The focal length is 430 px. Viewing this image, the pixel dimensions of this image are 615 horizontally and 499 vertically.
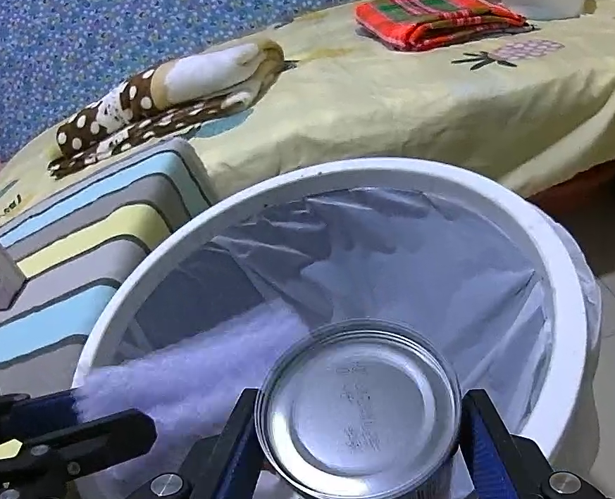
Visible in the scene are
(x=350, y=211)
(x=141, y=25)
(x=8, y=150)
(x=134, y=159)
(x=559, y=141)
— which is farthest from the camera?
(x=8, y=150)

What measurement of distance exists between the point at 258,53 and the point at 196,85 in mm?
129

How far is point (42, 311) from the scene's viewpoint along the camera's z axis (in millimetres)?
277

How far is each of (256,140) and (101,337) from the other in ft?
1.35

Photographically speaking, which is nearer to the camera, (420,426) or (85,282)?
(420,426)

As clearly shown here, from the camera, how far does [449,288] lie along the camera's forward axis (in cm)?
23.6

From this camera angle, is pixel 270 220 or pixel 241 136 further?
pixel 241 136

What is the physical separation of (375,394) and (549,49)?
699mm

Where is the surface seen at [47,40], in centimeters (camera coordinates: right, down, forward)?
(-95.1, -76.7, 121.6)

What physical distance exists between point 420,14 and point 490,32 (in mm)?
167

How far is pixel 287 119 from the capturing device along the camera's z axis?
598 millimetres

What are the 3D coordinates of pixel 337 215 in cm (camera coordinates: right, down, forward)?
(1.9, -2.2, 27.9)

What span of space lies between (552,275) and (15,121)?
71.40 inches

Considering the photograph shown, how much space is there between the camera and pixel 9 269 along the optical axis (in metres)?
0.31

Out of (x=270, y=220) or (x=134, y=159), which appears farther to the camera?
(x=134, y=159)

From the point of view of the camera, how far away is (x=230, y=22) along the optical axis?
1.31 meters

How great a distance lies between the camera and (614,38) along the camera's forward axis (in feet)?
1.80

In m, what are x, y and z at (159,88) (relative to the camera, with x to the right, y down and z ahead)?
(-0.280, -0.303, 0.736)

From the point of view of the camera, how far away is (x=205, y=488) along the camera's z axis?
76 millimetres

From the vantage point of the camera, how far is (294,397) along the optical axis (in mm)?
106

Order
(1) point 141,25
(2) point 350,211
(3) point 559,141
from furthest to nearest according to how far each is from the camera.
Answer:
(1) point 141,25
(3) point 559,141
(2) point 350,211

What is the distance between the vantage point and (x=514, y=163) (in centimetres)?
56.0

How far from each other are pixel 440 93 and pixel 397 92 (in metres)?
0.06
